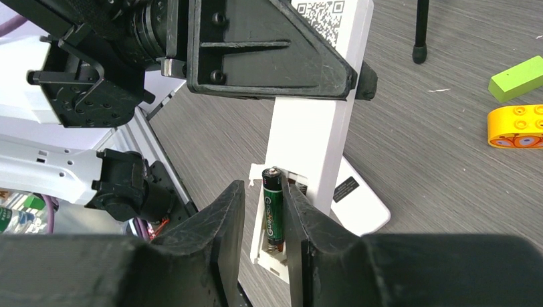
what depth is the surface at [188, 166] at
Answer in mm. 535 mm
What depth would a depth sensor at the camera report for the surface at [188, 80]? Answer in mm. 156 mm
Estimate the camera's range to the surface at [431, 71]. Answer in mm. 399 mm
